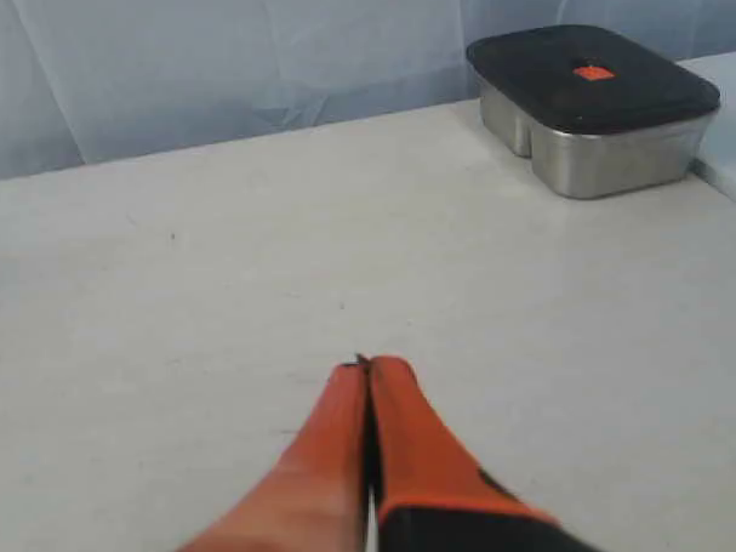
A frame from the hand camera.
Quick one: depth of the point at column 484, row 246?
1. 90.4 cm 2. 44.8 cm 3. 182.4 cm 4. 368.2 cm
2. 44.8 cm
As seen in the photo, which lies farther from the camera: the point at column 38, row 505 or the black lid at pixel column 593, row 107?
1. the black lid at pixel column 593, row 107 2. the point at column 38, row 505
1. the black lid at pixel column 593, row 107
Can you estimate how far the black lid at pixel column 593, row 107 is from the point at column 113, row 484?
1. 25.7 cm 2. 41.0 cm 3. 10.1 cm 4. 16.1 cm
2. 41.0 cm
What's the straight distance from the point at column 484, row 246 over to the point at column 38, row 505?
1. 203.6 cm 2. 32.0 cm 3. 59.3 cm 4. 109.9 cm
2. 32.0 cm
